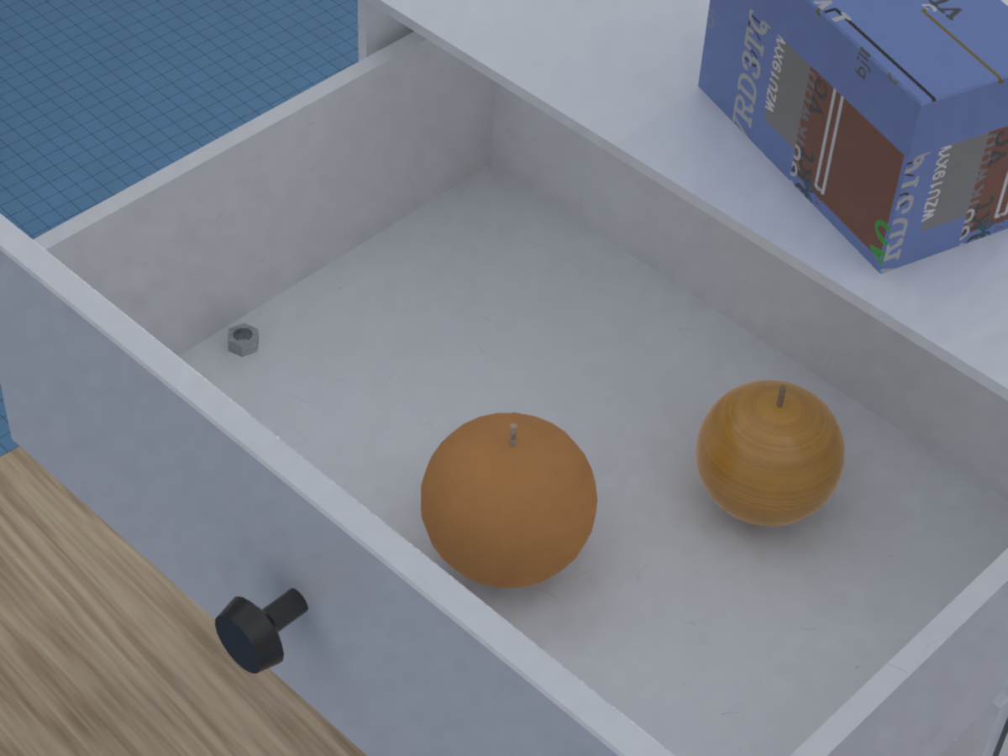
[INFO] the nut at (243, 333)–pixel (676, 264) distance: 19.9 cm
[INFO] foreground pick, pixel (482, 4) vs pixel (22, 220): pixel (482, 4)
[INFO] the nut at (243, 333) depth value: 85.0 cm
[INFO] d(pixel (403, 212), pixel (482, 4)): 12.7 cm
[INFO] estimated 3D distance, pixel (521, 324) to pixel (22, 220): 162.7 cm
[INFO] closest between pixel (532, 451) and pixel (676, 264): pixel (532, 451)
[INFO] pixel (780, 629) depth from viewpoint: 75.1 cm
[INFO] pixel (780, 629) to pixel (532, 451) straight line: 12.2 cm
